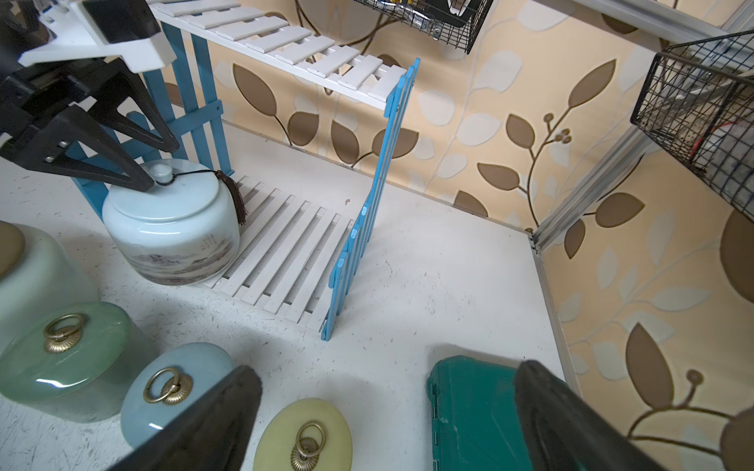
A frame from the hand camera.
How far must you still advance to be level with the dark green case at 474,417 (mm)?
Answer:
120
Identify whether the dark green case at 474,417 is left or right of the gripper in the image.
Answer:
right
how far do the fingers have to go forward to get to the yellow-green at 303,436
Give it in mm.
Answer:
65
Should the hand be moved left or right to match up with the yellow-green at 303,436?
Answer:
left
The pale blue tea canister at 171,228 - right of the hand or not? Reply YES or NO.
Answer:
NO
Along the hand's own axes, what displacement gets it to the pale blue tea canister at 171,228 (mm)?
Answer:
228 left, 36 down, 188 forward
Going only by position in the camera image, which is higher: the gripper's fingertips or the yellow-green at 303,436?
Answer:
the gripper's fingertips
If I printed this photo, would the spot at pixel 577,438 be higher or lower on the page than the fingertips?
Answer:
lower
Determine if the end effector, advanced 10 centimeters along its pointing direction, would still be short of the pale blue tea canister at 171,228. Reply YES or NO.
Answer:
YES
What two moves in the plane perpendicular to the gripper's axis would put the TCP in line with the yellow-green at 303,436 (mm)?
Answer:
69 left, 159 down
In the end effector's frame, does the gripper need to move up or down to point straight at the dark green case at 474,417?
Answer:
down
